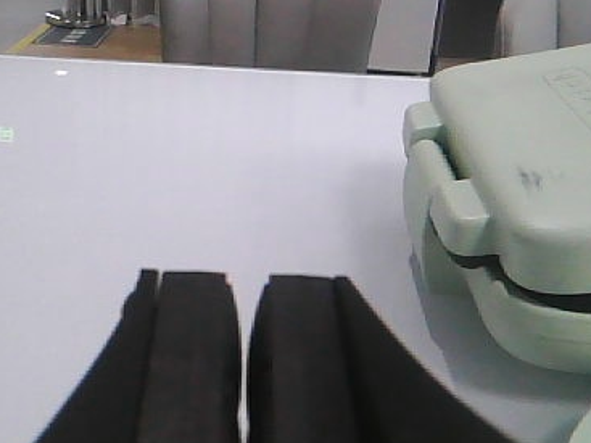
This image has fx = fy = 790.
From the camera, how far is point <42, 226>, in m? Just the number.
0.532
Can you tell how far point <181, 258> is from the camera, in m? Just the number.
0.510
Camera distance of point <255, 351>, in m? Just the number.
0.103
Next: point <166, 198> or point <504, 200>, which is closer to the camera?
point <504, 200>
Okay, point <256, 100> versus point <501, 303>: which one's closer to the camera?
point <501, 303>
